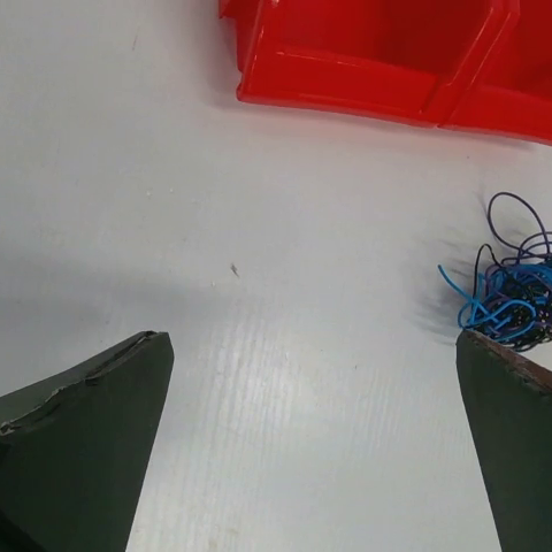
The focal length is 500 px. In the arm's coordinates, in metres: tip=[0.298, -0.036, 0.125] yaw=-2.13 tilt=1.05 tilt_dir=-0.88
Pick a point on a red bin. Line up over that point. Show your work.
Red bin: pixel (511, 68)
Going straight down, the gripper lands at: (205, 335)
Offset right in the picture ≈ 0.212 m
Offset up in the picture ≈ 0.188 m
Picture right, in the arm's axes = (cos(yaw), sin(yaw)) = (cos(-2.13), sin(-2.13)) = (-0.531, -0.848)
Picture up, in the arm's axes = (-sin(yaw), cos(yaw)) = (0.848, -0.531)
Move = offset right * picture right + offset up * picture up = 0.212 * (-0.531, -0.848) + 0.188 * (0.848, -0.531) = (0.047, -0.280) m
Goal = tip + move = (0.298, -0.036) + (0.047, -0.280) = (0.345, -0.316) m
Length of the move = sqrt(0.047^2 + (-0.280)^2) = 0.284 m
Lined up to begin with (within 0.02 m)? 0.284 >= 0.02, so no
